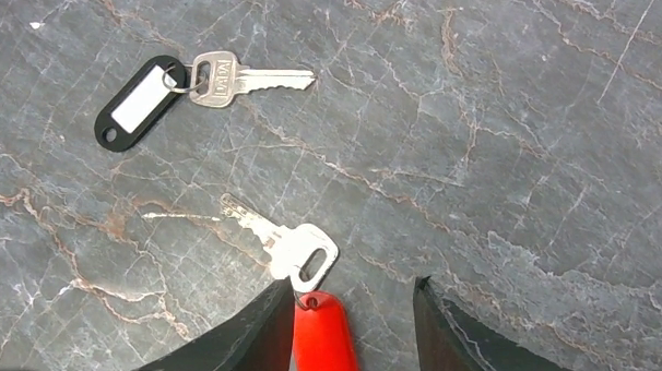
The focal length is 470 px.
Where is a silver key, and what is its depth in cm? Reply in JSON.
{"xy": [291, 244], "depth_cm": 18.4}
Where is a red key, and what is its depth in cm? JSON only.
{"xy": [323, 347], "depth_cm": 17.0}
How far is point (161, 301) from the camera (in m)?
0.19
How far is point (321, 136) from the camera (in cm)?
19.0
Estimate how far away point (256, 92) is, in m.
0.20
